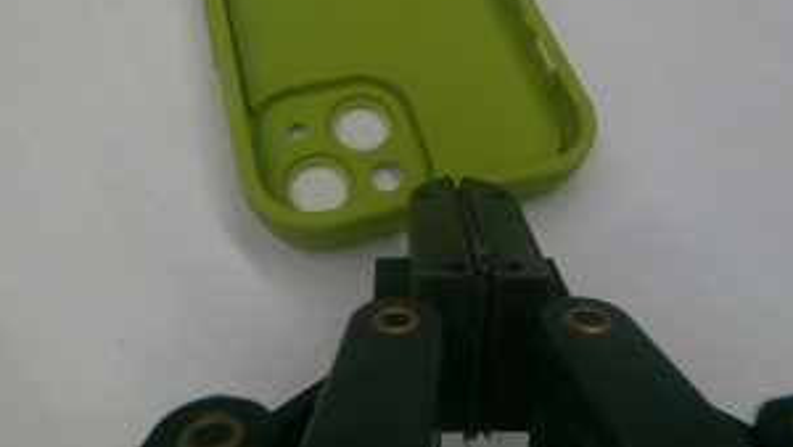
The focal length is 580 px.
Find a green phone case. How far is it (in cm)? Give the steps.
Position in the image: (379, 30)
Edges: (217, 68), (531, 5)
Size in the image = √((531 − 217)² + (68 − 5)²) = 320 px
Physical size ≈ 7.8 cm
Depth = focal length × physical size ÷ size in the image = 580 × 7.8 ÷ 320 = 14.1 cm
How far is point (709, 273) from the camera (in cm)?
12.4
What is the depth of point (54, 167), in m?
0.12
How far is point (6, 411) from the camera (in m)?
0.10
